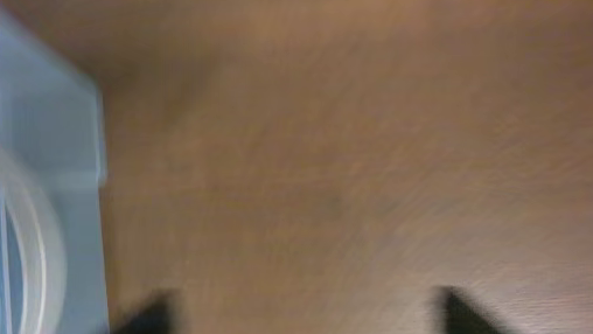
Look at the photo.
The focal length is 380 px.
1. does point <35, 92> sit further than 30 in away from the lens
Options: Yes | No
No
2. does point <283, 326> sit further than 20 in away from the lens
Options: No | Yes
No
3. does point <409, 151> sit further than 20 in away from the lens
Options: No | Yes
No
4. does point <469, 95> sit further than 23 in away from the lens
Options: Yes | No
No
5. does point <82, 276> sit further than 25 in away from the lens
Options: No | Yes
No
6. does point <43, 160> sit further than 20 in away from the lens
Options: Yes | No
No
